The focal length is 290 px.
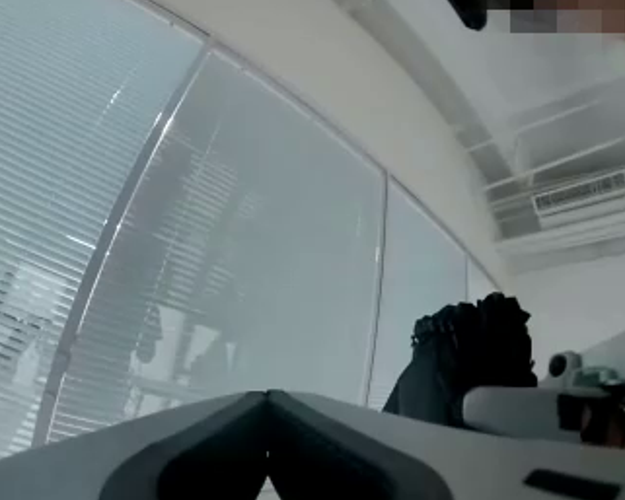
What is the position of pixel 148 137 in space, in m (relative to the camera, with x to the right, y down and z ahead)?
(-0.487, -0.351, 0.775)

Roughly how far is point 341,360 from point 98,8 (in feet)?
5.290

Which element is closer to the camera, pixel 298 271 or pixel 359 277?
pixel 298 271

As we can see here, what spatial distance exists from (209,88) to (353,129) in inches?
31.35

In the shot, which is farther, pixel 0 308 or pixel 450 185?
pixel 450 185

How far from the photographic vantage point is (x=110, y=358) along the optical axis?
587 millimetres

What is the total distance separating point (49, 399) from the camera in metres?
0.461

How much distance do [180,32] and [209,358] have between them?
1.211 meters

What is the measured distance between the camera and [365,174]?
1481mm

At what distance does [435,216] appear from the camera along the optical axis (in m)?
1.938

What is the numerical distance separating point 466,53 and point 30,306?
2771 millimetres

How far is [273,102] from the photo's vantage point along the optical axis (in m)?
1.167

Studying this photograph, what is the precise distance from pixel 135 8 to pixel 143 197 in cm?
80.5

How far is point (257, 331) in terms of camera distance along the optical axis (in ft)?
2.920

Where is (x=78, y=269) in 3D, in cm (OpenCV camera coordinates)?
(-56.5, 4.5, 57.8)

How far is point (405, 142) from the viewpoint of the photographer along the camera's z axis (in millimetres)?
1904

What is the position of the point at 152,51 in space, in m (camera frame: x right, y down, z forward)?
(-0.542, -0.718, 0.833)

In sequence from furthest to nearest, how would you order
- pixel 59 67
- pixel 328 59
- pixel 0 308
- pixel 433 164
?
pixel 433 164
pixel 328 59
pixel 59 67
pixel 0 308

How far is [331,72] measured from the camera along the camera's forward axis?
1.515m

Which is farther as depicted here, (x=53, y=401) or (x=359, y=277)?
(x=359, y=277)

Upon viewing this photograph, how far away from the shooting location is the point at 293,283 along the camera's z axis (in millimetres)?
1023

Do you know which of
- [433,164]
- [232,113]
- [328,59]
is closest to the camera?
[232,113]

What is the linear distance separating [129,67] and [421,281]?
1.674 metres
